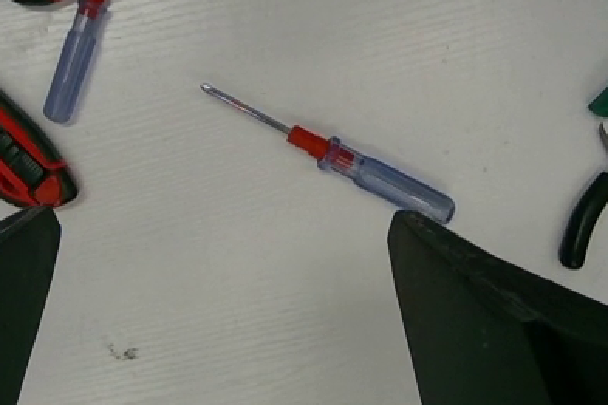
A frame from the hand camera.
Robot, how far are your fingertips from the screwdriver? -> 19.4 cm
